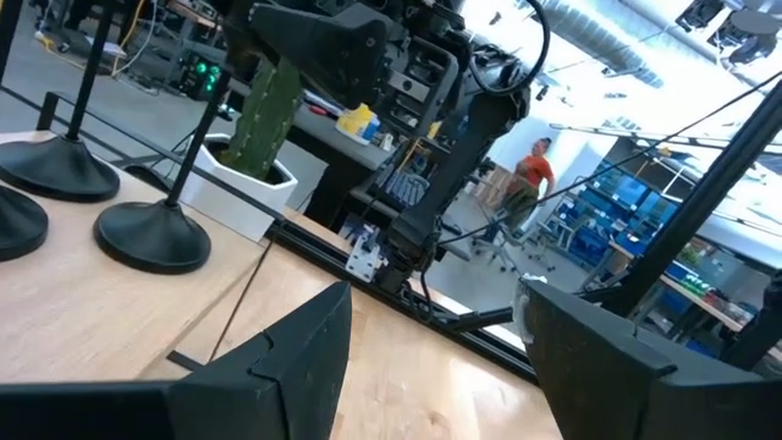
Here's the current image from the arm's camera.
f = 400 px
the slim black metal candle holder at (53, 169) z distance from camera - 25 cm.
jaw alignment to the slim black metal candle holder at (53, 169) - 23 cm to the left and 0 cm up.
